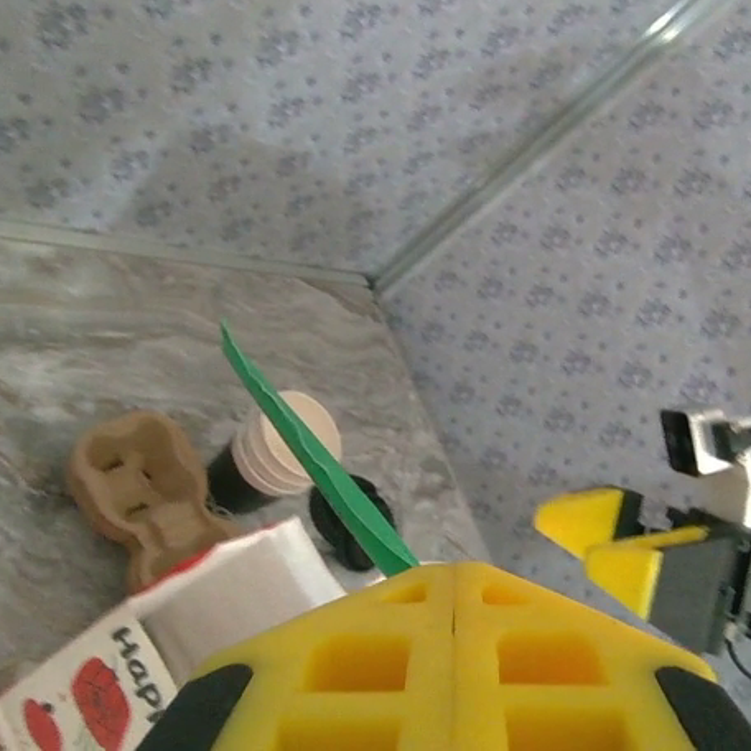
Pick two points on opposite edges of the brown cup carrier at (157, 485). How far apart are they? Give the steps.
Real size ≈ 10.5 cm
Edges: (90, 524), (199, 461)
Apparent size = sqrt((199 - 90)^2 + (524 - 461)^2) = 126 px
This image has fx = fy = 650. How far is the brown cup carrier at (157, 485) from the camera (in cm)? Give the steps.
Depth = focal length * real size / apparent size = 650 * 10.5 / 126 = 54.2 cm
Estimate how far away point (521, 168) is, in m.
0.97
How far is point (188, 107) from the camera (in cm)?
65.1
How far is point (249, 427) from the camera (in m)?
0.58
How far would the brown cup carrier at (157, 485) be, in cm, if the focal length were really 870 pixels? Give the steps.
Depth = focal length * real size / apparent size = 870 * 10.5 / 126 = 72.5 cm
